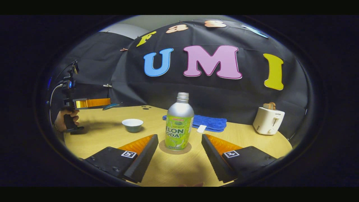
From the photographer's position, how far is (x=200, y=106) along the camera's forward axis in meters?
0.552

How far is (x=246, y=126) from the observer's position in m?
0.387

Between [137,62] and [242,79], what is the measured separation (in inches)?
33.85

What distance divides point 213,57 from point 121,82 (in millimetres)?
930

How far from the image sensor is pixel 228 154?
6.6 cm

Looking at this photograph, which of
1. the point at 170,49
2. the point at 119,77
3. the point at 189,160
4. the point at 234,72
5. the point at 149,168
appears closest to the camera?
the point at 149,168

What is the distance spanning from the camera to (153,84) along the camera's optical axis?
0.675m

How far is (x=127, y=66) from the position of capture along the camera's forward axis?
608 millimetres

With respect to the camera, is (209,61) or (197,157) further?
(209,61)

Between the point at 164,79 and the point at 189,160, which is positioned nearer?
the point at 189,160

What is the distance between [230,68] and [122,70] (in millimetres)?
1025

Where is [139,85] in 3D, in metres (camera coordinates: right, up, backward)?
(-0.390, 0.241, -0.725)

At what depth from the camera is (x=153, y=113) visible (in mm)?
563

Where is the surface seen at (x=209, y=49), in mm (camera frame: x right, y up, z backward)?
(193, 424, -384)

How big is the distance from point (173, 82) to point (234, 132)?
53.1cm

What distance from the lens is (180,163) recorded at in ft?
0.504

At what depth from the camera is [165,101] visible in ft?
2.204

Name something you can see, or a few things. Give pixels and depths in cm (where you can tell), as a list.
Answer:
- water bottle (179, 126)
- coaster (174, 151): 20.0 cm
